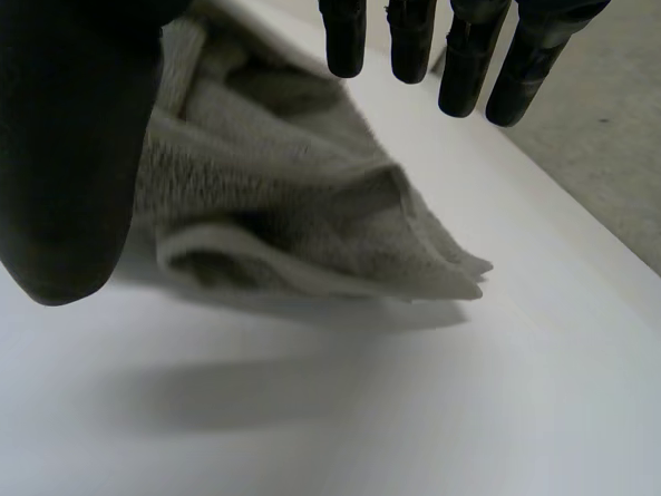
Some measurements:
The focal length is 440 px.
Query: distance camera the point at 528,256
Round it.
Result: 38 centimetres
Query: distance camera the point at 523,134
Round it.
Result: 70 centimetres
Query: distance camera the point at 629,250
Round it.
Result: 55 centimetres
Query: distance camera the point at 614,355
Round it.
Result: 32 centimetres
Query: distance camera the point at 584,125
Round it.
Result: 62 centimetres
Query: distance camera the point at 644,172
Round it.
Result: 55 centimetres
